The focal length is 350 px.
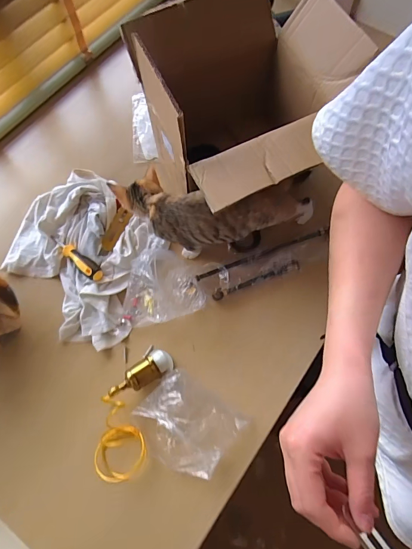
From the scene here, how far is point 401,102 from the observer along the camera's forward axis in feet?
0.839

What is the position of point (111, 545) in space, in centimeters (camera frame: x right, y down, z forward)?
(-15.0, 43.0, 55.5)

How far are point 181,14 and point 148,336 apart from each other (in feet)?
1.948

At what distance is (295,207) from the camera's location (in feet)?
2.170

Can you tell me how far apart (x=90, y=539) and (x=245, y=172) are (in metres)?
0.638

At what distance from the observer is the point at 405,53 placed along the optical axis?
0.242 metres

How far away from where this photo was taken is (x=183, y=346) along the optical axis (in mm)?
706

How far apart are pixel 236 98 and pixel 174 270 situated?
0.392 metres

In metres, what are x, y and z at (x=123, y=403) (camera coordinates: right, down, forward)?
(-0.150, 0.234, 0.634)

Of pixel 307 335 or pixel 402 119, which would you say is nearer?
pixel 402 119

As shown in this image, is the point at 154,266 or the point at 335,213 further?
the point at 154,266

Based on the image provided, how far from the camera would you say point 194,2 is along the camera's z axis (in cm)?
62.0

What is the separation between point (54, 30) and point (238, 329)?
2.693 ft

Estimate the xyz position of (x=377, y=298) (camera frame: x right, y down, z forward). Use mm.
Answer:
(181, 25, 368)

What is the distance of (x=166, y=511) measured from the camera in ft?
1.892

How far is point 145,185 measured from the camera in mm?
658

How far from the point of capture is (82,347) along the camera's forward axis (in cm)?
68.2

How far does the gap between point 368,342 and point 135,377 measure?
406 millimetres

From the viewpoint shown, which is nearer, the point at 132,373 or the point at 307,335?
the point at 132,373

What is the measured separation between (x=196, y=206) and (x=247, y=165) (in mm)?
106

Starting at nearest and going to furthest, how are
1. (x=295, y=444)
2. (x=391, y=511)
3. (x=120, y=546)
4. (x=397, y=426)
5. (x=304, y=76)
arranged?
(x=295, y=444) → (x=397, y=426) → (x=391, y=511) → (x=120, y=546) → (x=304, y=76)

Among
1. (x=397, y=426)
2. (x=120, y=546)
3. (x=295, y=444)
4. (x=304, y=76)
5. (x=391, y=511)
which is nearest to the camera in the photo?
(x=295, y=444)

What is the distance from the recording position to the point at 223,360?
733mm
